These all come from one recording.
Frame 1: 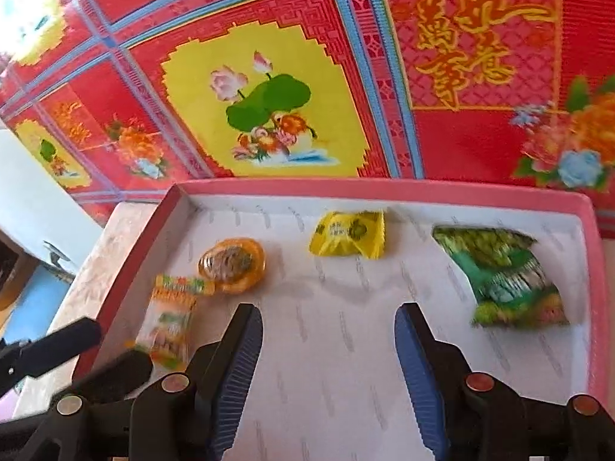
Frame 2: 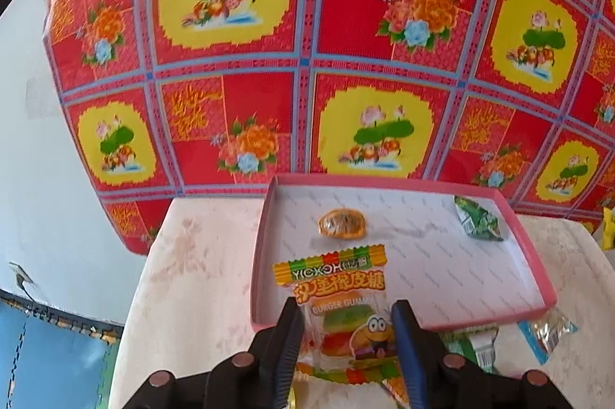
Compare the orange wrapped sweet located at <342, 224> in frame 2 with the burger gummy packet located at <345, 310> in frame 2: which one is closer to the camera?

the burger gummy packet

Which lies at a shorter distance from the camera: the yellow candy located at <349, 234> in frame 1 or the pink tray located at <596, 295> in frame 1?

the pink tray

